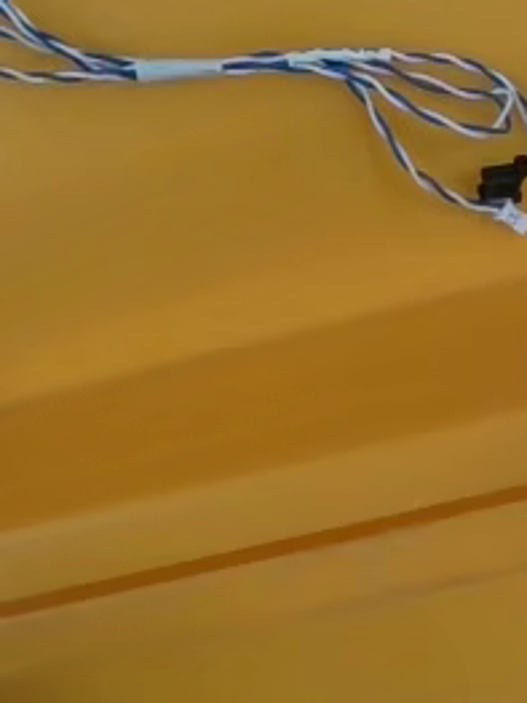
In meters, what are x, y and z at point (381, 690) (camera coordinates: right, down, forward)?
(0.033, 0.094, 0.292)

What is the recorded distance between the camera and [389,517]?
203 millimetres

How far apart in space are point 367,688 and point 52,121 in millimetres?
172

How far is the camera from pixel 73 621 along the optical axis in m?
0.214

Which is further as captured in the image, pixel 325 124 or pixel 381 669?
pixel 381 669

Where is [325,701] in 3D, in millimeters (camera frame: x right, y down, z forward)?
(17, 98, 294)

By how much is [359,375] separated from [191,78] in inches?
3.04

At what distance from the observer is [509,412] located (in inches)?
7.78

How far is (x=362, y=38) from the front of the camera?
0.773 feet

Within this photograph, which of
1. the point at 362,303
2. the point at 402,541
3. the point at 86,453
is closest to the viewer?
the point at 402,541

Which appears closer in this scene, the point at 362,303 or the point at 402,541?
the point at 402,541

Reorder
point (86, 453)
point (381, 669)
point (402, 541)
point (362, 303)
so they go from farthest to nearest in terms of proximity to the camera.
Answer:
point (381, 669) → point (362, 303) → point (86, 453) → point (402, 541)

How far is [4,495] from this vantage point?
22.5 centimetres

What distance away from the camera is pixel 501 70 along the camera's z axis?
23.6cm

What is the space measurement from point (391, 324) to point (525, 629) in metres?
0.095

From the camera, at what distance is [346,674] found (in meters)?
0.291

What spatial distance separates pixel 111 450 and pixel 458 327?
0.084 m

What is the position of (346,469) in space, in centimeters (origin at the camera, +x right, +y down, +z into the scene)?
(1.6, 2.2, 20.0)

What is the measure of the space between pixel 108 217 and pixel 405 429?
9.3cm

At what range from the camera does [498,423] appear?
0.646 feet

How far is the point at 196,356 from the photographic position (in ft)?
0.860

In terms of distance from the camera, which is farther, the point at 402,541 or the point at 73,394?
the point at 73,394

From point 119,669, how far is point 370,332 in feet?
0.396
